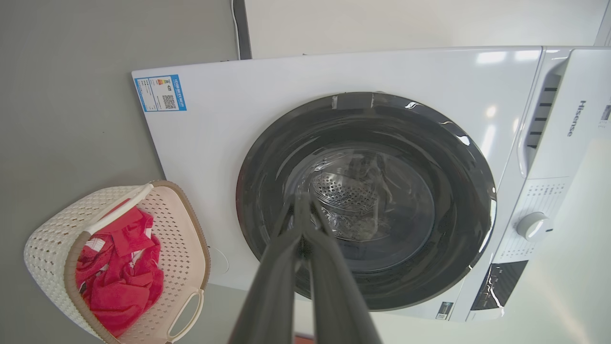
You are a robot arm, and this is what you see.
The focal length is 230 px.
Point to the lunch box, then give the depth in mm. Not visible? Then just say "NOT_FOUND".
NOT_FOUND
